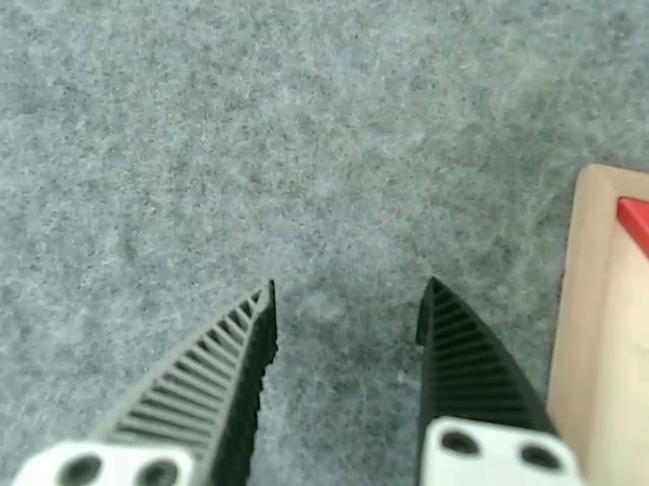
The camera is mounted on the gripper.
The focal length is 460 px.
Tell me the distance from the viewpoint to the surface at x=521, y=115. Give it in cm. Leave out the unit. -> 11.7
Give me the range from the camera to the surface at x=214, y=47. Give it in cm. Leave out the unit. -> 11.9
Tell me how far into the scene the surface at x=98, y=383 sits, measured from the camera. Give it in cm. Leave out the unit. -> 11.0
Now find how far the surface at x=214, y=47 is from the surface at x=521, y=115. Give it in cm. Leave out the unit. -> 8.0
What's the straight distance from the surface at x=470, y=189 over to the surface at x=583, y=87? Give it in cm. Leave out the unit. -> 4.0
